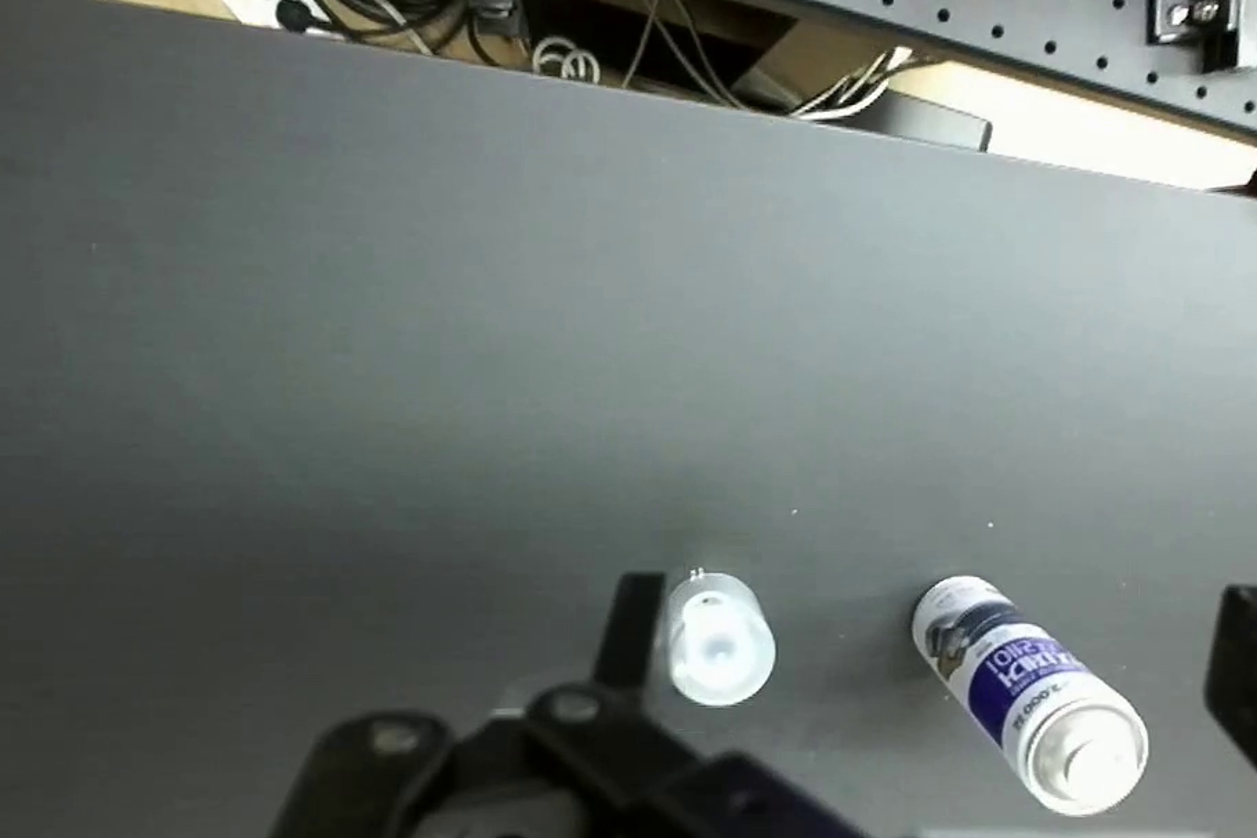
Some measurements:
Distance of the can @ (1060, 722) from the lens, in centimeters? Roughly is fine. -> The z-distance from the camera to the can @ (1060, 722) is 46 centimeters.
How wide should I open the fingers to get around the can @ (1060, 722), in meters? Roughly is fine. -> The can @ (1060, 722) has a width of 0.06 meters.
